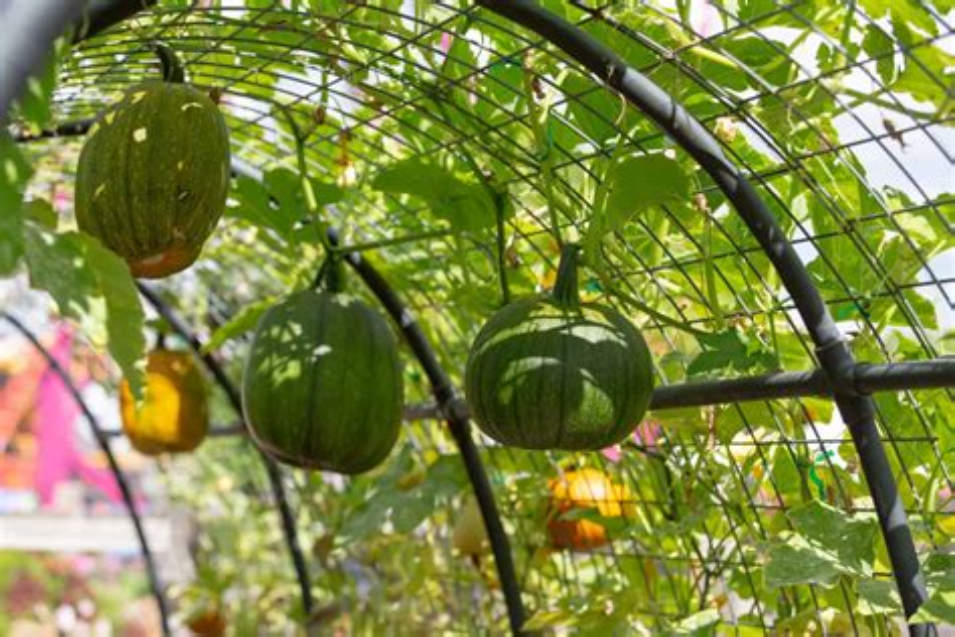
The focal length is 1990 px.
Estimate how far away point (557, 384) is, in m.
2.12
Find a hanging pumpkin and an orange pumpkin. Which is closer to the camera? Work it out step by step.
Hanging pumpkin: pixel (156, 174), depth ≈ 216.0 cm
Orange pumpkin: pixel (168, 406), depth ≈ 345.1 cm
Compare the depths: 216.0 < 345.1
Answer: hanging pumpkin
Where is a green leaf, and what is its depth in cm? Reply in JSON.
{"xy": [91, 295], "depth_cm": 168.3}
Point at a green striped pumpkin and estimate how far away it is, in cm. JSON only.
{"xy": [559, 371], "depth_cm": 212.3}
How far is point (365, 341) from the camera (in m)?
2.38
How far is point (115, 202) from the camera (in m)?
2.16
